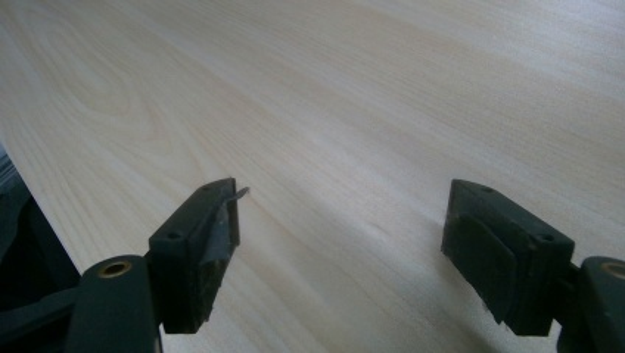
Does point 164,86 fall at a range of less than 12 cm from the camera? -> no
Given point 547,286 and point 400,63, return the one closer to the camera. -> point 547,286
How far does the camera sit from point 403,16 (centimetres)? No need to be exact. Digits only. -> 17
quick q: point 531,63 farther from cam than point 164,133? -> no
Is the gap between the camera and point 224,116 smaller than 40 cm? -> yes
